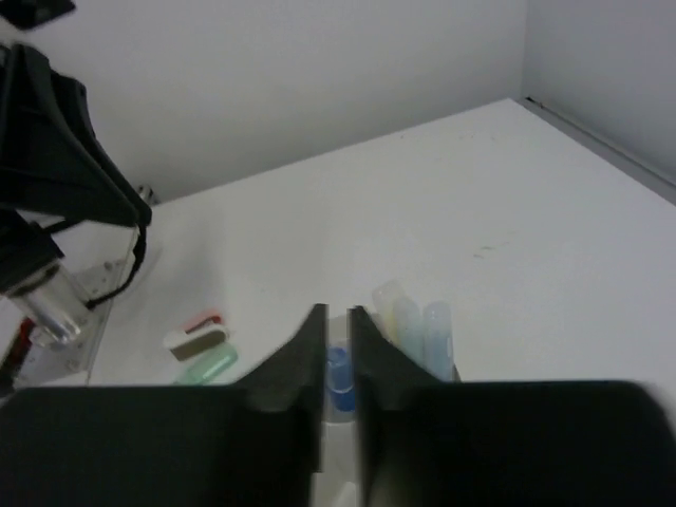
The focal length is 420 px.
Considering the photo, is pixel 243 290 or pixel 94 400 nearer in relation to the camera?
pixel 94 400

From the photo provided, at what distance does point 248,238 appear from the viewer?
1.965ft

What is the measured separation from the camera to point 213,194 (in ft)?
2.36

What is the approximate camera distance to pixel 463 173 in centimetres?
60.8

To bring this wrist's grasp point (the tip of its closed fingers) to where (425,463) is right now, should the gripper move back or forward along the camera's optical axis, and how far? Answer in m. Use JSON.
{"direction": "back", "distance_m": 0.106}

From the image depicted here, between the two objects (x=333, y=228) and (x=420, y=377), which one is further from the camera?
(x=333, y=228)

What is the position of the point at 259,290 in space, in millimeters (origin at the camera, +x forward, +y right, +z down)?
(509, -106, 40)

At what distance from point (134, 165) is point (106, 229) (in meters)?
0.16

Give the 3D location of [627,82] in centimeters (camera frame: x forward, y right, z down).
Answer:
(56.9, 39.1, -24.3)

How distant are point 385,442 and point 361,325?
73mm

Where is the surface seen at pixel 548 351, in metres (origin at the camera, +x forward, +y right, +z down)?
(0.368, 0.181, 0.083)

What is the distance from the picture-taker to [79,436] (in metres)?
0.03

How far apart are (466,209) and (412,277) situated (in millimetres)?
138

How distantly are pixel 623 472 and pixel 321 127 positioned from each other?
829mm

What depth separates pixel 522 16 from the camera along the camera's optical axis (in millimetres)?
751

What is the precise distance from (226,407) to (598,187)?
0.59 meters

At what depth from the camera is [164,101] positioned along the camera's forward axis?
2.400 feet

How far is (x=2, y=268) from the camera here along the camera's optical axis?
1.394 feet

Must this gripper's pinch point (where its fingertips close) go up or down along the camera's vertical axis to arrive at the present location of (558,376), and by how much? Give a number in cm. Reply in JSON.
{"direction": "down", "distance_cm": 7.8}

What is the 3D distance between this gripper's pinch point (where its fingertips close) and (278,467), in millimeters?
97

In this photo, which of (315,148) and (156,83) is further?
(315,148)

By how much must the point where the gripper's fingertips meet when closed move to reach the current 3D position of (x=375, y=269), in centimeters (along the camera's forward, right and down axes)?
(34.5, 3.8, -0.8)

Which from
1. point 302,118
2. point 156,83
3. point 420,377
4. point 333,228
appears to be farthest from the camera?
point 302,118

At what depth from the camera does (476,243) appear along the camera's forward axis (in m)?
0.49

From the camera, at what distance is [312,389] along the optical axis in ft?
0.28

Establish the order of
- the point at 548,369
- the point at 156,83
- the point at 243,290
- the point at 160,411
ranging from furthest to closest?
the point at 156,83 → the point at 243,290 → the point at 548,369 → the point at 160,411

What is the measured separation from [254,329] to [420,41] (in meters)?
0.60
